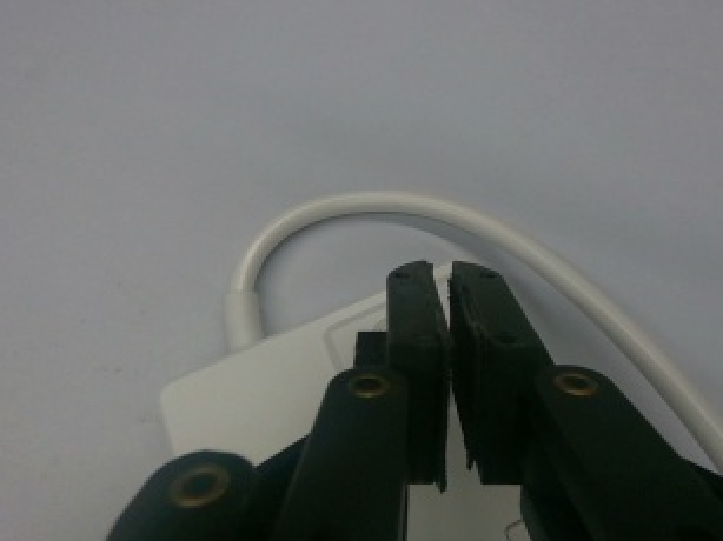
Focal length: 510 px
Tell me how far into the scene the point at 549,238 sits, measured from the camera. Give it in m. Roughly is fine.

About 0.16 meters

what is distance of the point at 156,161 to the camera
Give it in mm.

About 180 millimeters

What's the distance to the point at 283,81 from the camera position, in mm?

About 188 millimeters

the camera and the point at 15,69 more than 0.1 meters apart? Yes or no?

Yes

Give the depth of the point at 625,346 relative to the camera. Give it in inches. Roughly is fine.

About 5 inches

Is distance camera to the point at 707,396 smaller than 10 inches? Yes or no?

Yes

